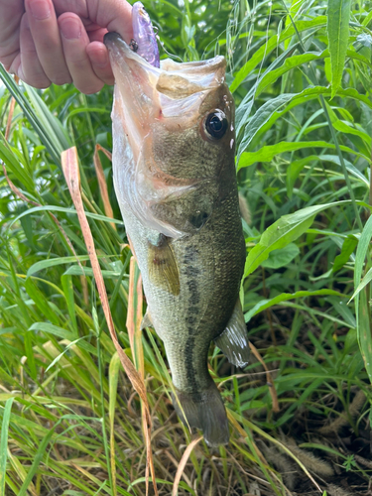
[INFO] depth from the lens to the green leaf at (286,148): 20.7 inches
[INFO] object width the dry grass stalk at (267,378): 0.2 inches
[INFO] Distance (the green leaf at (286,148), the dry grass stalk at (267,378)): 9.9 inches
